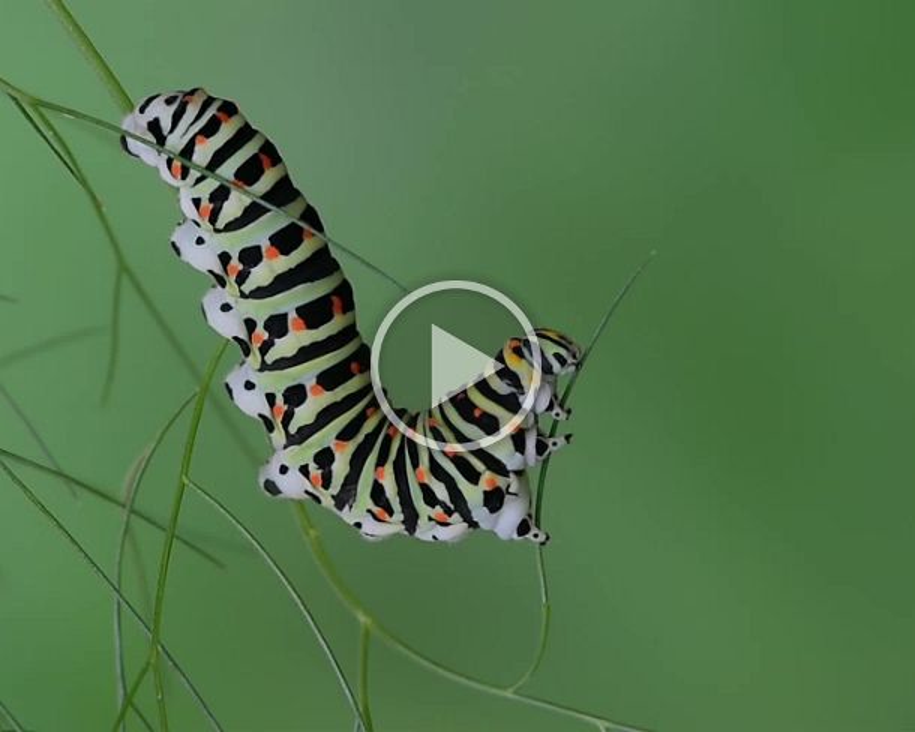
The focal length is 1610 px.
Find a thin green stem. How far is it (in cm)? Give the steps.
Position in the image: (545, 470)
Endpoints: (515, 689), (653, 251)
Span in the image = √((653 − 515)² + (689 − 251)²) = 459 px
Actual span ≈ 2.7 cm
Distance from the camera = focal length × actual span / span in the image = 1610 × 2.7 / 459 = 9.5 cm
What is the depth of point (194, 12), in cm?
13.7
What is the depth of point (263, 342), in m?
0.098
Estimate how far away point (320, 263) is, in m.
0.097
